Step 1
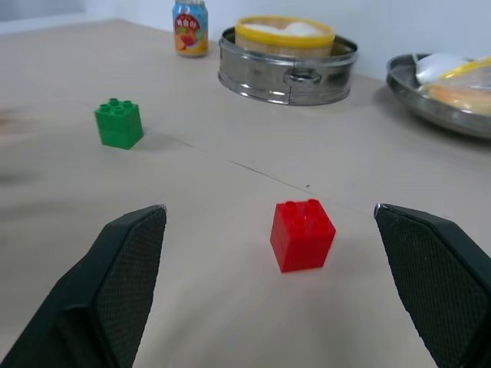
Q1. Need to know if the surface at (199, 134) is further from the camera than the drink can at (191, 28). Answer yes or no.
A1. no

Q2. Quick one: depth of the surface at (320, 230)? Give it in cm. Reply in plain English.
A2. That's 17.2 cm.

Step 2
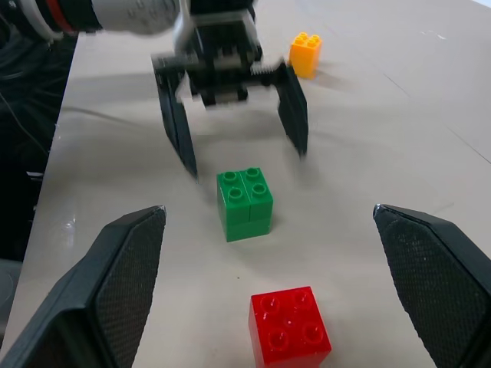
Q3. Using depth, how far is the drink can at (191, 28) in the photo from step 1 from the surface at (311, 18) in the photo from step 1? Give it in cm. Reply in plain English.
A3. About 21.2 cm, straight-line.

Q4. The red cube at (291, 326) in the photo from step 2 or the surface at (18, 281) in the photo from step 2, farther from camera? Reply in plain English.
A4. The surface at (18, 281) in the photo from step 2 is the more distant one.

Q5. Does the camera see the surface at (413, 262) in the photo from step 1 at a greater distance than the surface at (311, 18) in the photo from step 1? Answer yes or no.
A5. no

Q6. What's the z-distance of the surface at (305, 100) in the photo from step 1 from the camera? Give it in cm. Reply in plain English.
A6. The camera is 40.6 cm from the surface at (305, 100) in the photo from step 1.

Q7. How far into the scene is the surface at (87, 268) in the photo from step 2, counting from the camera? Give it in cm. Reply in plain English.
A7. Its depth is about 6.3 cm.

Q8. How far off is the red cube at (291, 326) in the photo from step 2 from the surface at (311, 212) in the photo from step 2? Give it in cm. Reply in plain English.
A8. I'd say 10.5 cm.

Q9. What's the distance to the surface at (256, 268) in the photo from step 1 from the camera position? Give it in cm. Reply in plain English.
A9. The depth is 19.1 cm.

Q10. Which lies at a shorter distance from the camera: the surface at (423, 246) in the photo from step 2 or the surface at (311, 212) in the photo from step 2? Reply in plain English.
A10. The closer one is the surface at (423, 246) in the photo from step 2.

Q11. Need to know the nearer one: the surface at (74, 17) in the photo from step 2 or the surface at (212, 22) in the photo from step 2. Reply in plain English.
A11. The closer one is the surface at (212, 22) in the photo from step 2.

